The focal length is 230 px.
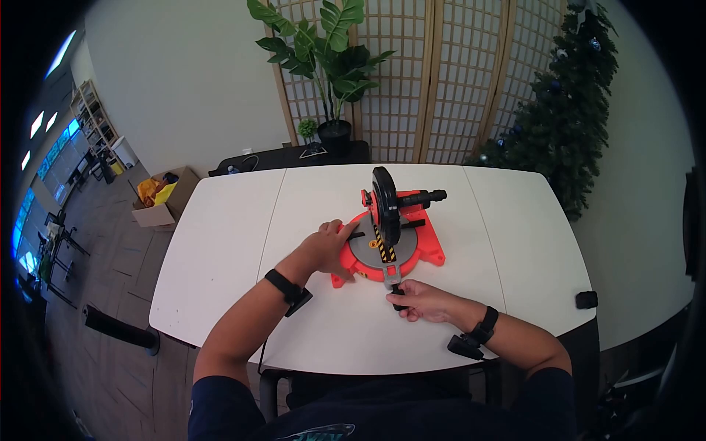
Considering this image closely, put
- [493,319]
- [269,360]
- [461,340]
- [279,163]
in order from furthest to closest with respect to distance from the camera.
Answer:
[279,163], [269,360], [461,340], [493,319]

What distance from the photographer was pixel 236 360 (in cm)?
24.9

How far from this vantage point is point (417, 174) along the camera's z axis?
698mm

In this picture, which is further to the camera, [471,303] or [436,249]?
[436,249]

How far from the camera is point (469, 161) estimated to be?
1212 mm

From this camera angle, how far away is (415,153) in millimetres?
1341

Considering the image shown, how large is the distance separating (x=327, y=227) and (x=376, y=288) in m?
0.17

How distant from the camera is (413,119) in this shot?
1160mm

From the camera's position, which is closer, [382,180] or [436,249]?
[382,180]

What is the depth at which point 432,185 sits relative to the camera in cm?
67.3

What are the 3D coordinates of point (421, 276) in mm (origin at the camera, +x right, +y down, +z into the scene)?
(146, 121, 499)

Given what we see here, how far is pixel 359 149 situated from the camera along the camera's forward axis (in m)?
1.27

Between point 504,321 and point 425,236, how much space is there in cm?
26.1

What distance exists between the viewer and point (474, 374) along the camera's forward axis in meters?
0.52

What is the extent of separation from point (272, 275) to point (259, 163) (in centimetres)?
104.7

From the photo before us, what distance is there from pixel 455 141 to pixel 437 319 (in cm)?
120.6

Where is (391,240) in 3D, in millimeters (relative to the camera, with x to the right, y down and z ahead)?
(55, 28, 373)

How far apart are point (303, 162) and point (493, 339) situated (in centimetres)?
116.7

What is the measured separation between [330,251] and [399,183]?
372 millimetres

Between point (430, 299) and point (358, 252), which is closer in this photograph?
point (430, 299)

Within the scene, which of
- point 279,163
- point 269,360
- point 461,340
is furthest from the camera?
point 279,163

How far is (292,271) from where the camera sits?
35.9 centimetres

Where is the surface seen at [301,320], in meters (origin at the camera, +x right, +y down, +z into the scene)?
(-0.124, 0.212, 0.454)
